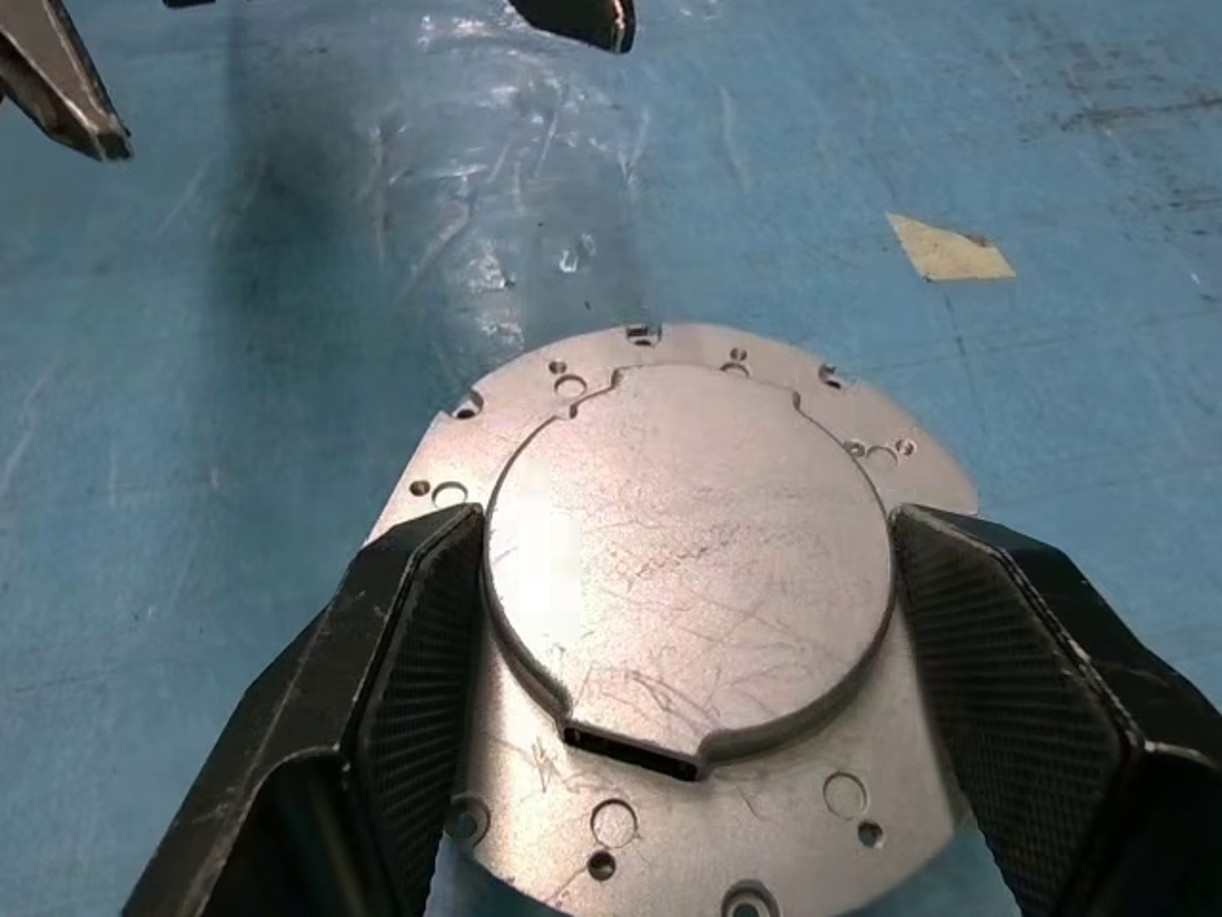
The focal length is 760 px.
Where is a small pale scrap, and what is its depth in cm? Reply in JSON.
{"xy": [940, 253], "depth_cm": 19.7}
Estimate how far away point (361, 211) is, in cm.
21.4
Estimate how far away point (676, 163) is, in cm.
22.1
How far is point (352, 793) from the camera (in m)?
0.060
